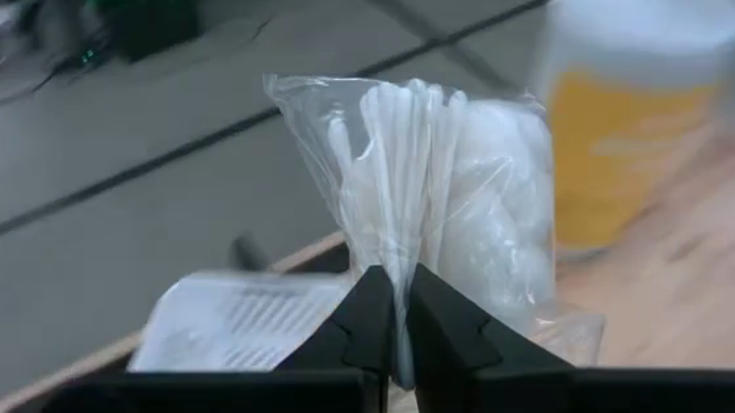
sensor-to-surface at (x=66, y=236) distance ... 1.64 meters.
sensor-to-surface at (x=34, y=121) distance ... 2.15 meters.
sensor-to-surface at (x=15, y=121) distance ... 2.16 meters.
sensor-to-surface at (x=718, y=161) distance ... 0.45 meters.
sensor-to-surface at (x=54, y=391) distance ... 0.33 meters.
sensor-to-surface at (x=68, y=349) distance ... 1.34 meters.
